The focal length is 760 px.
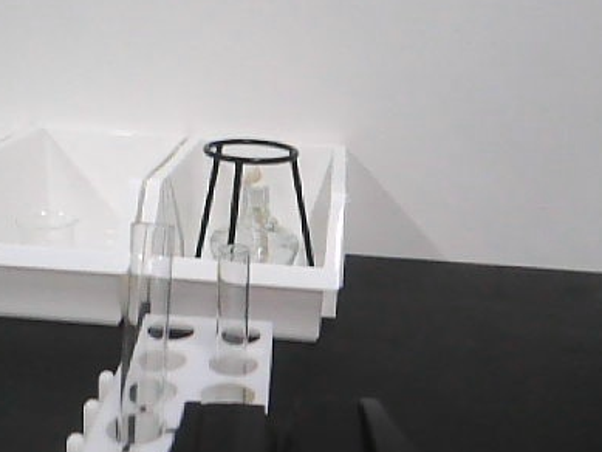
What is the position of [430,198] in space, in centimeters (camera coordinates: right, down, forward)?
(12.9, -2.7, 77.2)

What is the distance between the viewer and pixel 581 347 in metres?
0.61

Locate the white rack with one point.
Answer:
(192, 347)

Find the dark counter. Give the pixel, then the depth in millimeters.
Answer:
(478, 372), 565 millimeters

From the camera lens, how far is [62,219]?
2.475ft

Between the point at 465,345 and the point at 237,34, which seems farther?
the point at 237,34

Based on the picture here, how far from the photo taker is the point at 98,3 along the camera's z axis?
729 millimetres

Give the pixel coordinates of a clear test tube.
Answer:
[232, 294]

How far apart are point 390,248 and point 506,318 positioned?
0.16 m

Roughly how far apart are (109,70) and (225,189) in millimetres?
189

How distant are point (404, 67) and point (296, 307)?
0.927ft

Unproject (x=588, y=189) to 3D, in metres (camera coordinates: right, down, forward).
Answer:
(0.279, -0.035, 0.762)

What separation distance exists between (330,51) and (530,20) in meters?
0.18

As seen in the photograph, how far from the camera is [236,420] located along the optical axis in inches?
4.10

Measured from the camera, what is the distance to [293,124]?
2.480 feet

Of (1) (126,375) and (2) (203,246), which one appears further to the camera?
(2) (203,246)

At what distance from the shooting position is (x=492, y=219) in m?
0.78

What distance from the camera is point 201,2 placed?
725 mm

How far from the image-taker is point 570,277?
0.77m

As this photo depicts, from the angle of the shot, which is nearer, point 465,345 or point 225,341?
point 225,341
